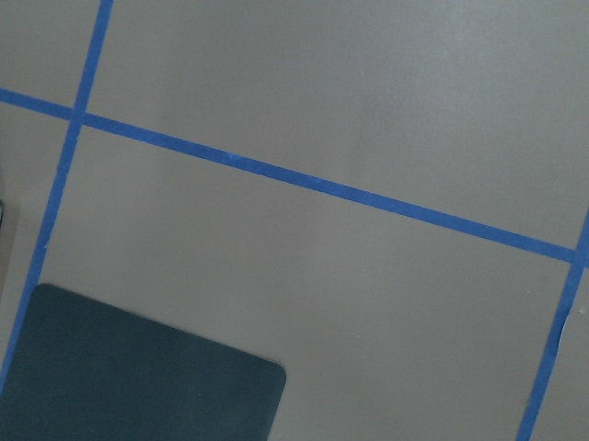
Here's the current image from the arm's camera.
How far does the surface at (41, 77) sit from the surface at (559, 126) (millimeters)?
About 394 mm.
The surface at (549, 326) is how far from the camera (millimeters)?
About 314 mm.
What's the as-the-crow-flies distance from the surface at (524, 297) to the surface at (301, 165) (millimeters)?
About 192 mm.
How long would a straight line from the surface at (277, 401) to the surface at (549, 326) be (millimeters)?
About 211 mm.
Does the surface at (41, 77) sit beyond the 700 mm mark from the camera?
No.
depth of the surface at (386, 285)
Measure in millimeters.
About 319 mm.
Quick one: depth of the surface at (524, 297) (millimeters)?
About 315 mm.
